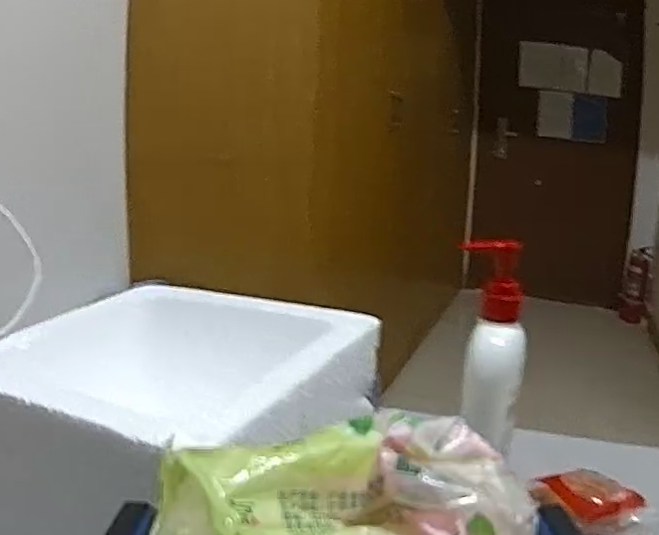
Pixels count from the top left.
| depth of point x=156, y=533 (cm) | 9.5 |
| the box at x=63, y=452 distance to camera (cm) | 22.2 |
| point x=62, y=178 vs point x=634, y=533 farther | point x=62, y=178 |
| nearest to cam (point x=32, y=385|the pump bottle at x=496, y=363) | point x=32, y=385 |
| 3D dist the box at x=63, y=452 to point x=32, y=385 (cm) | 3.7 |
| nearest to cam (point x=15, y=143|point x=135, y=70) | point x=15, y=143 |
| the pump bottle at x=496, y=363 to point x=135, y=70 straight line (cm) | 154.3 |
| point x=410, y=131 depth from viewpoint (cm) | 233.1 |
